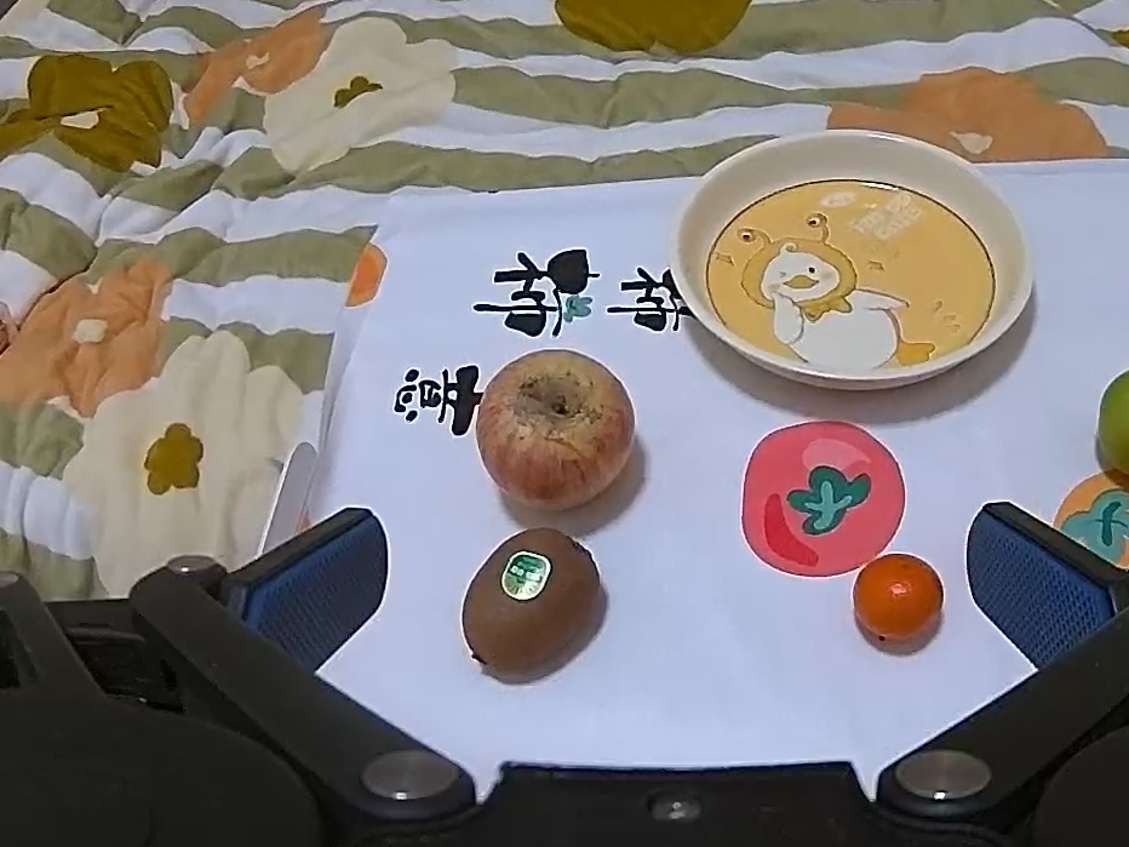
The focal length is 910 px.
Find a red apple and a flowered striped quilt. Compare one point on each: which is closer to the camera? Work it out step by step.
Red apple: at (554, 418), depth ≈ 38.0 cm
Flowered striped quilt: at (204, 133), depth ≈ 100.1 cm
Comparison: 38.0 < 100.1
Closer to the camera: red apple
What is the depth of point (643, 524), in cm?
40.4
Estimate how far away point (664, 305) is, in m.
0.500
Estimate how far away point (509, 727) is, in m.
0.339
